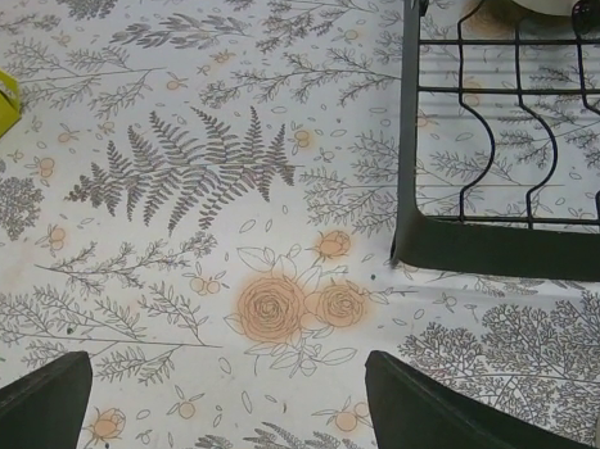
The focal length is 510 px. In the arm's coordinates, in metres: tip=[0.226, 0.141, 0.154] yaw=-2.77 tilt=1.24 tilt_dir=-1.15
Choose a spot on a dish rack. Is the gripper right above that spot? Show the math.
Dish rack: pixel (528, 239)
Where the gripper would land: (266, 424)
Error right in the image ≈ 0.125 m
Error up in the image ≈ 0.070 m
Image right, in the arm's axes = (cos(yaw), sin(yaw)) = (cos(-2.77), sin(-2.77)) = (-0.932, -0.363)
Image up, in the arm's axes = (-sin(yaw), cos(yaw)) = (0.363, -0.932)
Move = error right * image right + error up * image up = 0.125 * (-0.932, -0.363) + 0.070 * (0.363, -0.932) = (-0.091, -0.111) m
New position = tip + move = (0.226, 0.141) + (-0.091, -0.111) = (0.135, 0.030) m
Length of the move = sqrt((-0.091)^2 + (-0.111)^2) = 0.144 m
Lined up (within 0.02 m)? 0.144 >= 0.02, so no
